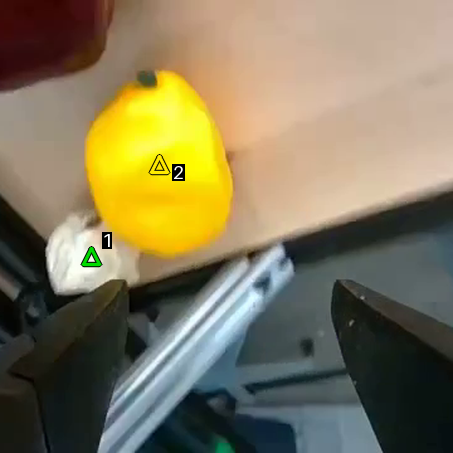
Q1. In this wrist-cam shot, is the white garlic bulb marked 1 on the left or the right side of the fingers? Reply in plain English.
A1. Compared with the jaws, the white garlic bulb marked 1 is off to the left.

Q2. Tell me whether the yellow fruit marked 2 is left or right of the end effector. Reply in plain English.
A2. The yellow fruit marked 2 is positioned to the gripper's left.

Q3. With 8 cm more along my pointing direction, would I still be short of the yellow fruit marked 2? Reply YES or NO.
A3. NO

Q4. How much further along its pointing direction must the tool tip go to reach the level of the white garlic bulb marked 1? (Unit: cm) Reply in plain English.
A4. The along-axis distance from the fingertips to the white garlic bulb marked 1 works out to 6.7 cm.

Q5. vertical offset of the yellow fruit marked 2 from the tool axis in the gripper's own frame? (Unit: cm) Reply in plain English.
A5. Seen from the wrist camera, the yellow fruit marked 2 sits off the gripper axis vertically, at 3.0 cm up.

